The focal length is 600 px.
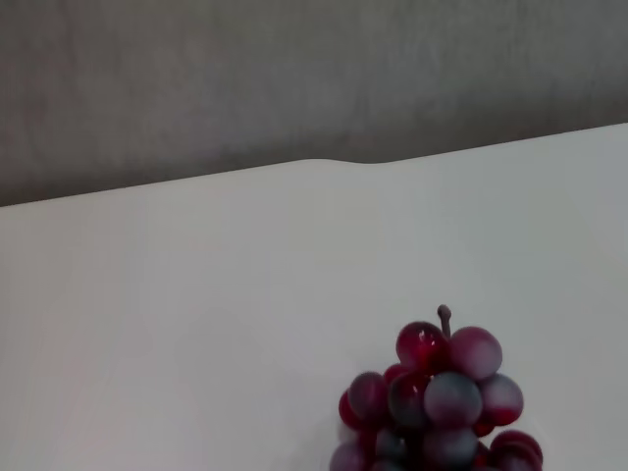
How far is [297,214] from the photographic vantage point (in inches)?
15.20

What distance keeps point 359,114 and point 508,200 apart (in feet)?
0.425

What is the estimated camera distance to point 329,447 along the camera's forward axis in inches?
9.92

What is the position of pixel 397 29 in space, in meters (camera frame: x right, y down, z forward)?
(0.062, -0.144, 0.415)

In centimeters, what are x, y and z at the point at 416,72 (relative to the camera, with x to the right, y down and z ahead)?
(7.9, -12.1, 43.6)

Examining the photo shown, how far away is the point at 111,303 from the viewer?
0.327 meters

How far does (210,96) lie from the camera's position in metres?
0.423

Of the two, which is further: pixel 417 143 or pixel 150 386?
pixel 417 143

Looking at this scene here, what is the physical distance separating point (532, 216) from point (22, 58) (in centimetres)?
33.9

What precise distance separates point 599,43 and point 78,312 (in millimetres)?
404

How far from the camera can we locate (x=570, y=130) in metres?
0.490

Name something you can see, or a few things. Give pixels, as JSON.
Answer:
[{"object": "grape", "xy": [441, 396]}]

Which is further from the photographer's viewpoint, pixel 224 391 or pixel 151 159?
pixel 151 159

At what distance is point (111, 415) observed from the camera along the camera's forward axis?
0.885ft

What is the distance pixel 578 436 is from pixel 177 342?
0.188 meters

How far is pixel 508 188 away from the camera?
398 mm

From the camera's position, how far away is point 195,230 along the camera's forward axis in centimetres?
37.7
